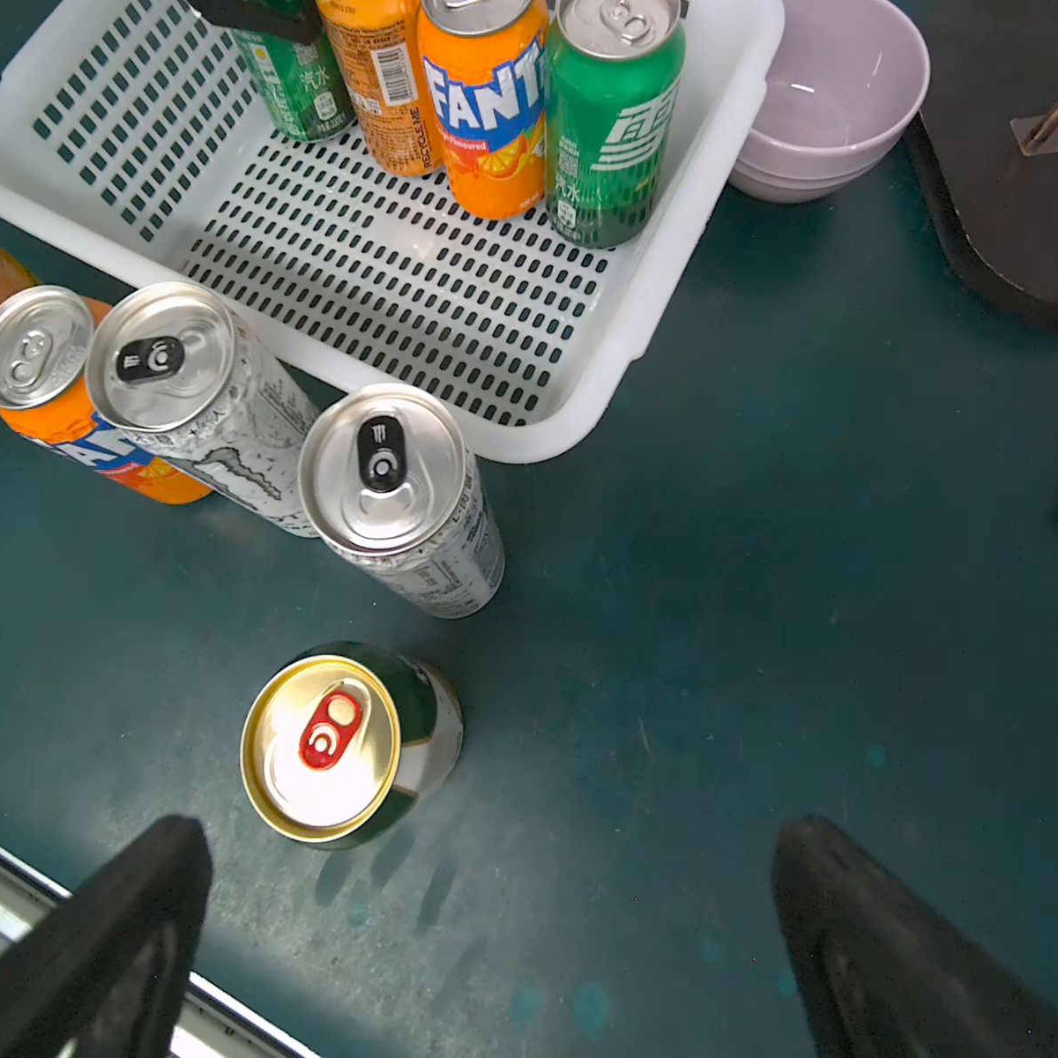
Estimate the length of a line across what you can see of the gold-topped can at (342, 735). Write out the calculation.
Physical size ≈ 6.2 cm
Edges: (286, 665), (405, 813)
Apparent size = √((405 − 286)² + (813 − 665)²) = 190 px
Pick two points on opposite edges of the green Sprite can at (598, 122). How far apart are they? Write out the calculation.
Physical size ≈ 5.9 cm
Edges: (548, 122), (669, 124)
Apparent size = √((669 − 548)² + (124 − 122)²) = 121 px
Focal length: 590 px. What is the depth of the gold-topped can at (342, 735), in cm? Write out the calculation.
Depth = focal length × physical size / apparent size = 590 × 6.2 / 190 = 19.3 cm
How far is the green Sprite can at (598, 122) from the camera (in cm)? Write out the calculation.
Depth = focal length × physical size / apparent size = 590 × 5.9 / 121 = 28.8 cm
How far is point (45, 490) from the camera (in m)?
0.363
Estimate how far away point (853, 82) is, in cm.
35.2
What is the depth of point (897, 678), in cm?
29.6
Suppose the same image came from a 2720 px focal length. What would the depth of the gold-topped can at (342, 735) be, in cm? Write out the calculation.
Depth = focal length × physical size / apparent size = 2720 × 6.2 / 190 = 88.8 cm
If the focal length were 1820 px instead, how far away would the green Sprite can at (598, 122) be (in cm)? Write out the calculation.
Depth = focal length × physical size / apparent size = 1820 × 5.9 / 121 = 88.7 cm
